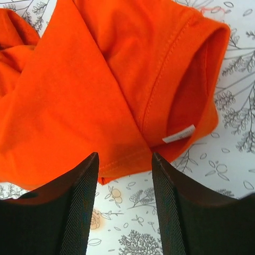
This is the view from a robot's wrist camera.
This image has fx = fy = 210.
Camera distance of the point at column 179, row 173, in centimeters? 10.1 centimeters
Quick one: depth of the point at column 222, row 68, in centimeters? 15.8 centimeters
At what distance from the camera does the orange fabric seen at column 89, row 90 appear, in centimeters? 17.4 centimeters
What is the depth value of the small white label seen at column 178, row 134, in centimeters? 15.8 centimeters
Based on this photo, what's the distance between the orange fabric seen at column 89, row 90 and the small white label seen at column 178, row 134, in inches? 3.2 inches
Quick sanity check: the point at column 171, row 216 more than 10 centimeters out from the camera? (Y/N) N
